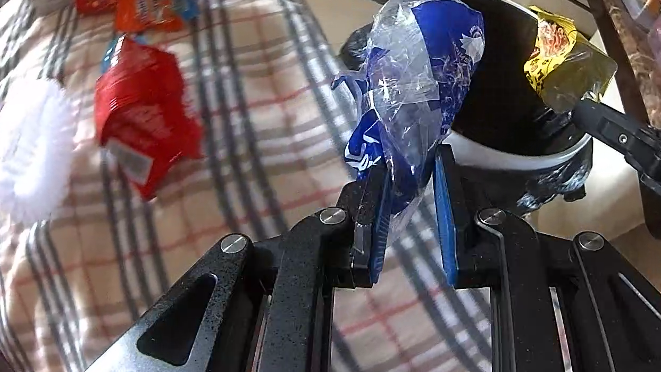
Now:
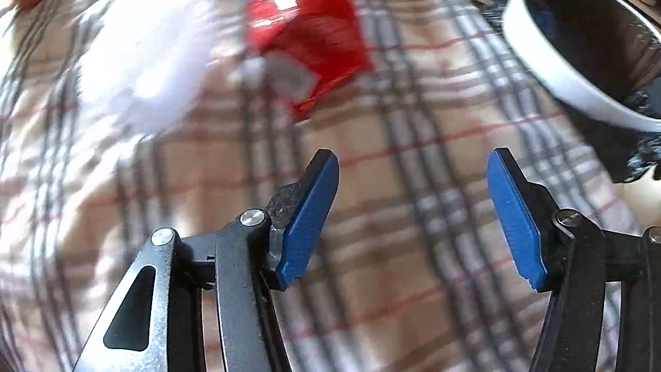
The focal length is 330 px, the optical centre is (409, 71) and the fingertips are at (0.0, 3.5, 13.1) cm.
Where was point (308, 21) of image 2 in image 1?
[127, 111]
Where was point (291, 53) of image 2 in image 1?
[123, 140]
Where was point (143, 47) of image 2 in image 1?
[17, 147]
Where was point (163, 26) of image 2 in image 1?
[25, 127]
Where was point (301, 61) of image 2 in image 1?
[133, 147]
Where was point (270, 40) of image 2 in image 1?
[104, 129]
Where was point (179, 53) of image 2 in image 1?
[45, 149]
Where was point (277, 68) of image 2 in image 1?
[120, 153]
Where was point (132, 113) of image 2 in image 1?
[19, 209]
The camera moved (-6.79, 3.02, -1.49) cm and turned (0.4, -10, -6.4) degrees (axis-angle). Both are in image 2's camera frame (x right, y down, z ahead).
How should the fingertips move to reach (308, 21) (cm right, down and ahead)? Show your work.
In image 1: (127, 111)
Lens distortion: too large to triangulate
Depth by eye ≈ 15.2 cm
Right of the camera ≈ -4.8 cm
Down from the camera ≈ -2.4 cm
Offset = (right, down, depth) − fingertips = (-4.8, -2.4, 15.2) − (0.0, 3.5, 13.1) = (-4.8, -5.9, 2.1) cm
Between the fingers? no
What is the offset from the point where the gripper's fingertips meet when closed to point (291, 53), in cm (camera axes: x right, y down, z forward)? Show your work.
In image 1: (123, 140)
Lens distortion: too large to triangulate
Depth by eye ≈ 16.0 cm
Right of the camera ≈ -6.0 cm
Down from the camera ≈ -0.9 cm
Offset = (right, down, depth) − fingertips = (-6.0, -0.9, 16.0) − (0.0, 3.5, 13.1) = (-6.0, -4.4, 2.9) cm
Between the fingers? no
